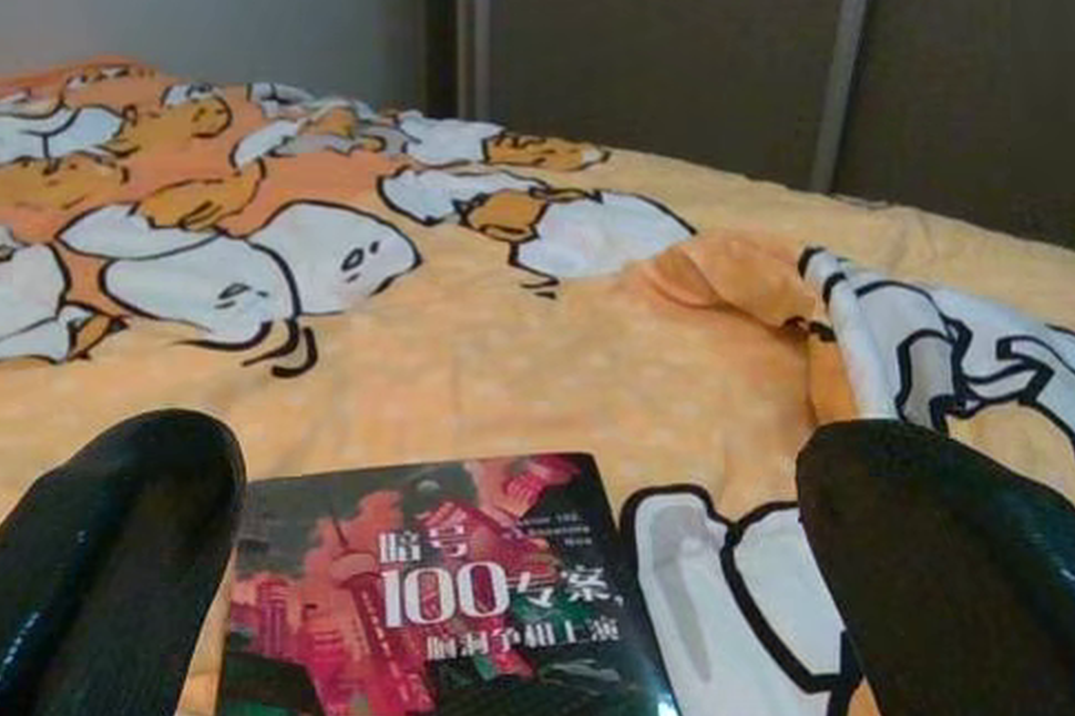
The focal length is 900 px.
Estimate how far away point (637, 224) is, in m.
0.63
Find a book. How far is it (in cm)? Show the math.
Position in the image: (466, 706)
Edge pixels: (222, 677), (661, 677)
Size in the image = 661 - 222 = 439 px
True size ~ 13.7 cm
Depth = focal length * true size / size in the image = 900 * 13.7 / 439 = 28.1 cm
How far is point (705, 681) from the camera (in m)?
0.28
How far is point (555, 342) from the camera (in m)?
0.45
